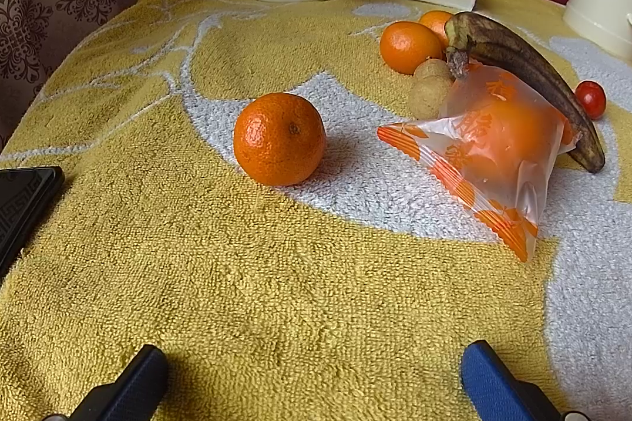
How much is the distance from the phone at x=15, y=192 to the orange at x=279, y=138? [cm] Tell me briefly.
Straight-line distance, the phone at x=15, y=192 to the orange at x=279, y=138: 15.5cm.
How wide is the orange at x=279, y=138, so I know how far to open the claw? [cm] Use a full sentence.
Edge to edge, the orange at x=279, y=138 spans 3.8cm.
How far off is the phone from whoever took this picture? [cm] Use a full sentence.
The phone has a depth from the camera of 15.0cm.
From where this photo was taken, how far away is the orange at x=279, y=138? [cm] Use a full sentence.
The picture puts the orange at x=279, y=138 at a depth of 13.5cm.
